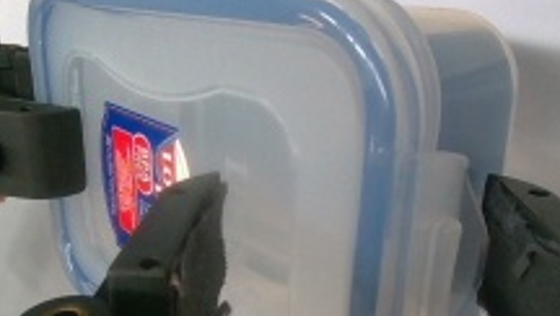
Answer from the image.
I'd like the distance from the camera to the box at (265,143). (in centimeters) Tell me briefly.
The box at (265,143) sits about 9.1 cm away.
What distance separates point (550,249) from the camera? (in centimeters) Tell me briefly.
The camera is 7.5 cm from point (550,249).
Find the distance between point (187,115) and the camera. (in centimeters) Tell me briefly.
11.1 cm.
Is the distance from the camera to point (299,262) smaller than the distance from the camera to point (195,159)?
yes
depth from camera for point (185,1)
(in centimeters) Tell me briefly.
Point (185,1) sits about 10.2 cm away.
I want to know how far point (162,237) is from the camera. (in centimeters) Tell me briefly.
Approximately 7.6 cm.
